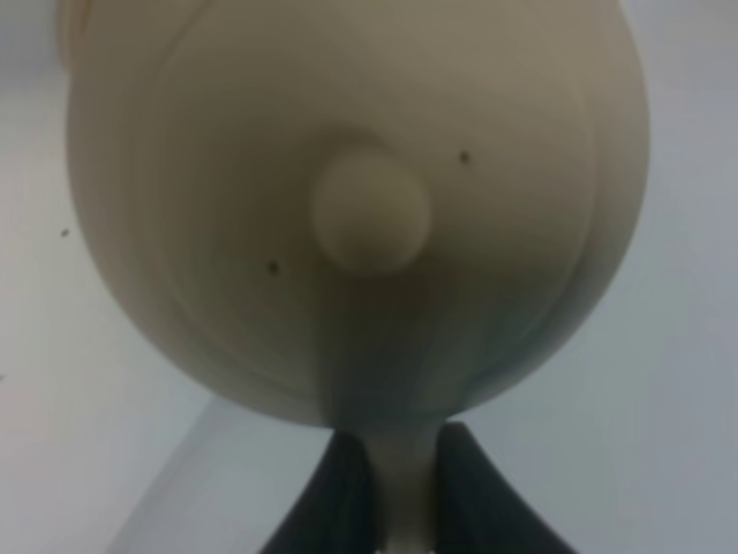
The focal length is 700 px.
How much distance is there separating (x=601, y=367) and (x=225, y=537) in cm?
31.0

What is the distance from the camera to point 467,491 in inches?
3.62

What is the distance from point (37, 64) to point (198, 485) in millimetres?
451

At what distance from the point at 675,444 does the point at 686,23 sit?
0.261 m

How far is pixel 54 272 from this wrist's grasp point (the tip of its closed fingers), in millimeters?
178

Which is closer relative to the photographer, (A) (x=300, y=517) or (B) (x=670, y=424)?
(A) (x=300, y=517)

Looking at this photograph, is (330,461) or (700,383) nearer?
(330,461)

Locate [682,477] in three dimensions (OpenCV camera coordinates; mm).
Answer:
(202, 130, 463)

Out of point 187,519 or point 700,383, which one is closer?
point 700,383

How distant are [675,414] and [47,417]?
1.199 ft

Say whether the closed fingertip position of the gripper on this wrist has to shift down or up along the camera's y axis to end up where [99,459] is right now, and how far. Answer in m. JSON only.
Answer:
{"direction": "down", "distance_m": 0.089}

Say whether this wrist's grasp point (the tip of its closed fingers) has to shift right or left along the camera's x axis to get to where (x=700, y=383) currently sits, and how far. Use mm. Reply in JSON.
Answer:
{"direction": "right", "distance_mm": 198}

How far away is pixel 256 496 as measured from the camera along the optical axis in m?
0.548

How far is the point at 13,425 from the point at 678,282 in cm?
36.0

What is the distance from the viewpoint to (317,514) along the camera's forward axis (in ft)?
0.292

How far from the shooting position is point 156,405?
1.522 ft

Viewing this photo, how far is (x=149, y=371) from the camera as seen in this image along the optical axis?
0.404 meters

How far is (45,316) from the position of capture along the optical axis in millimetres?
273

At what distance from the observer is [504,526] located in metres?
0.084

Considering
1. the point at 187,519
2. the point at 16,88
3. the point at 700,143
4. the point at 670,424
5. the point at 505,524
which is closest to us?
the point at 505,524

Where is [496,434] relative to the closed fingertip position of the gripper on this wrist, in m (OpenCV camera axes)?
(0.087, 0.082, 0.384)

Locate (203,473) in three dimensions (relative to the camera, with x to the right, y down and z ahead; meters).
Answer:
(-0.134, 0.156, 0.563)

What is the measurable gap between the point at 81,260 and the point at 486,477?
205 mm

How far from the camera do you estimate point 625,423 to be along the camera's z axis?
460 mm

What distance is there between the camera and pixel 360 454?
0.342 ft

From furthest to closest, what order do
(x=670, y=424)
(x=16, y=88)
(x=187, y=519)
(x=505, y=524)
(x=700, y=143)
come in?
(x=187, y=519)
(x=670, y=424)
(x=700, y=143)
(x=16, y=88)
(x=505, y=524)

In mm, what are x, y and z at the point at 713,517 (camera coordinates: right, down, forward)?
(227, 159, 471)
